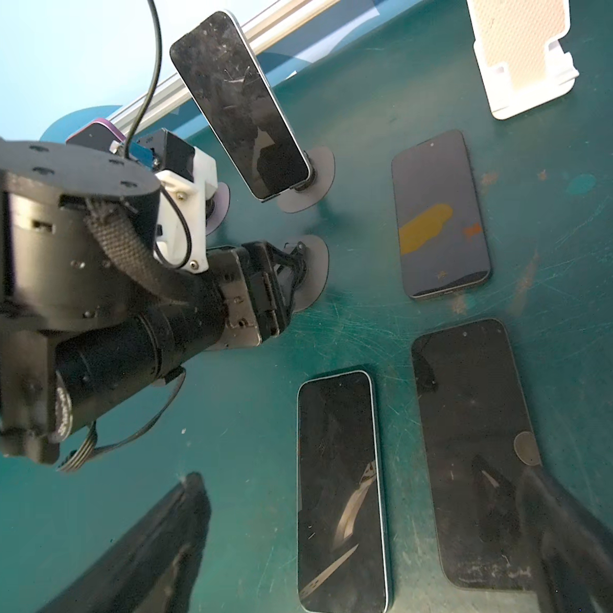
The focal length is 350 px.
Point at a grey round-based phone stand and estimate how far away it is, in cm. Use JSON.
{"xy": [296, 201], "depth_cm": 40.7}
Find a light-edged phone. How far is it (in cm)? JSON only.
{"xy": [442, 236], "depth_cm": 29.5}
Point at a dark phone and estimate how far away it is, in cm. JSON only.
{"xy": [340, 512], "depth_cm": 25.4}
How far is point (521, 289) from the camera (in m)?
0.25
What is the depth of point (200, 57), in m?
0.31
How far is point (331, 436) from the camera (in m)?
0.28
